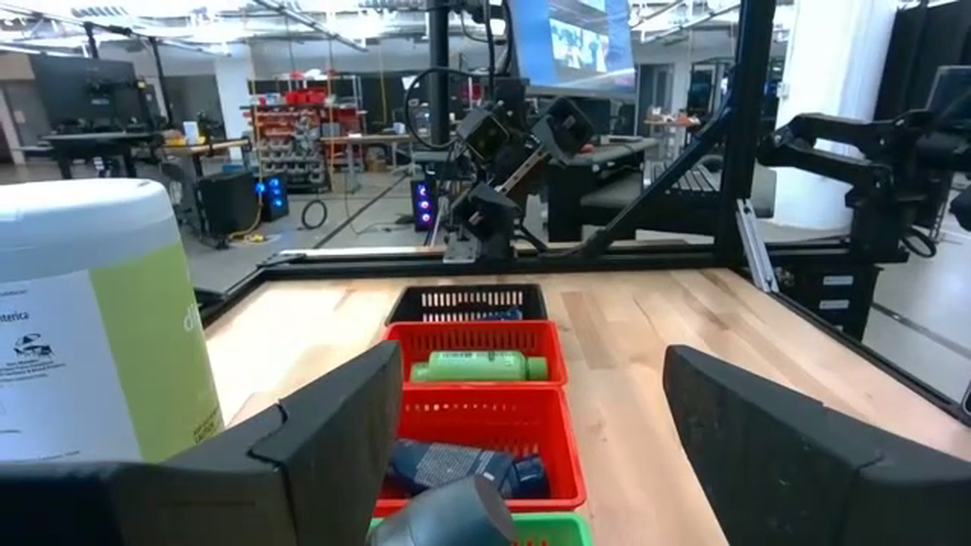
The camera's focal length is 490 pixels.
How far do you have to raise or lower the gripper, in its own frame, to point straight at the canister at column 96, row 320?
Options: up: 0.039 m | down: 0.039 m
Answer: down: 0.039 m
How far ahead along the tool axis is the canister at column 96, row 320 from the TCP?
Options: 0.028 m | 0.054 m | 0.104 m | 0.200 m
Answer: 0.104 m
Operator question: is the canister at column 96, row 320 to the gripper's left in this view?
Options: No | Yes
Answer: Yes
